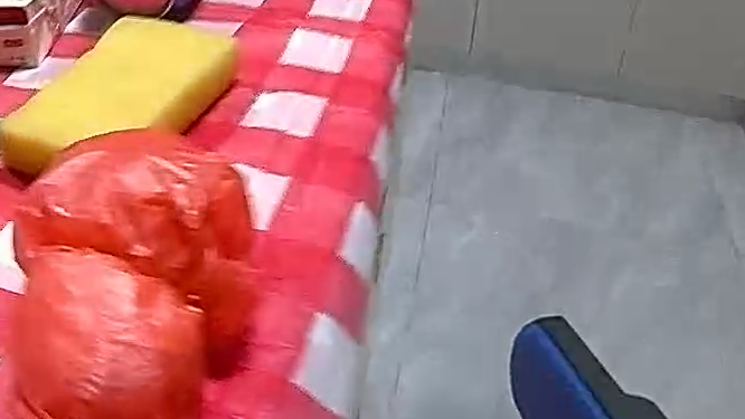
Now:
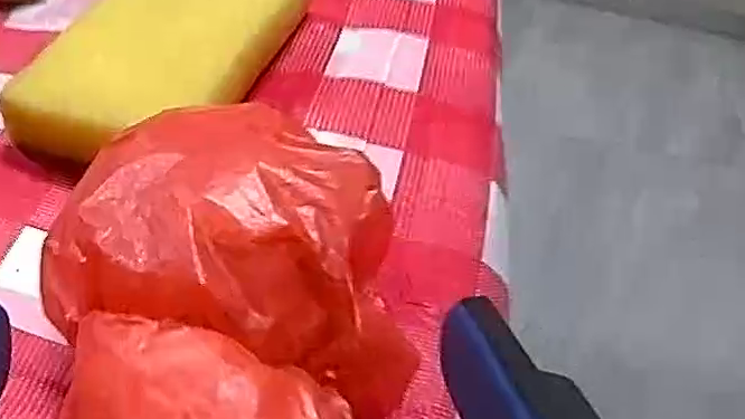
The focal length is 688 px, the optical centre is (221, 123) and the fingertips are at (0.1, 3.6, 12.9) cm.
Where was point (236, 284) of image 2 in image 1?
[131, 228]
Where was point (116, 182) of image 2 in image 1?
[62, 169]
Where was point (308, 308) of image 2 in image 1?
[177, 249]
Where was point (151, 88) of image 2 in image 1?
[103, 126]
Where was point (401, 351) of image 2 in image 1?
[242, 288]
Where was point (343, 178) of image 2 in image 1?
[206, 169]
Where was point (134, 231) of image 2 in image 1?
[70, 194]
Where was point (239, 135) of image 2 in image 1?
[145, 143]
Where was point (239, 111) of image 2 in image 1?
[148, 130]
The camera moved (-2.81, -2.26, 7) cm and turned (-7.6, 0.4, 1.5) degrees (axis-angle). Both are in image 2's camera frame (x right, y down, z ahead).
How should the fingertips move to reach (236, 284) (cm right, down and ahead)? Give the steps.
Same point in image 1: (131, 228)
Lens distortion: small
With the camera's turn undone = (131, 228) rotated by (7.6, -0.4, -1.5) degrees = (129, 138)
Parallax in y = 138 − 284 = -146 px
Pixels from centre = 138 − 123 = 15 px
Depth = (focal length × move down − pixels from centre × move ahead) / parallax = (688 × (-2.26) − 15 × 7) / (-146) = (-1554.88 − 105) / (-146) = -1659.88 / (-146) = 11.4 cm
Right of the camera = (x − centre x) × depth / focal length = (236 − 221) × 11.4 / 688 = 0.2 cm
Down from the camera = (y − centre y) × depth / focal length = (284 − 123) × 11.4 / 688 = 2.7 cm
Offset = (right, down, depth) − fingertips = (0.2, 2.7, 11.4) − (0.1, 3.6, 12.9) = (0.1, -0.9, -1.5) cm
Between the fingers? maybe
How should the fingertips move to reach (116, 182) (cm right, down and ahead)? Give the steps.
Same point in image 1: (62, 169)
Lens distortion: small
With the camera's turn undone = (62, 169) rotated by (7.6, -0.4, -1.5) degrees = (57, 82)
Parallax in y = 82 − 182 = -100 px
Pixels from centre = 82 − 123 = -41 px
Depth = (focal length × move down − pixels from centre × move ahead) / parallax = (688 × (-2.26) − (-41) × 7) / (-100) = (-1554.88 − (-287)) / (-100) = -1267.88 / (-100) = 12.7 cm
Right of the camera = (x − centre x) × depth / focal length = (116 − 221) × 12.7 / 688 = -1.9 cm
Down from the camera = (y − centre y) × depth / focal length = (182 − 123) × 12.7 / 688 = 1.1 cm
Offset = (right, down, depth) − fingertips = (-1.9, 1.1, 12.7) − (0.1, 3.6, 12.9) = (-2.0, -2.5, -0.2) cm
Between the fingers? no
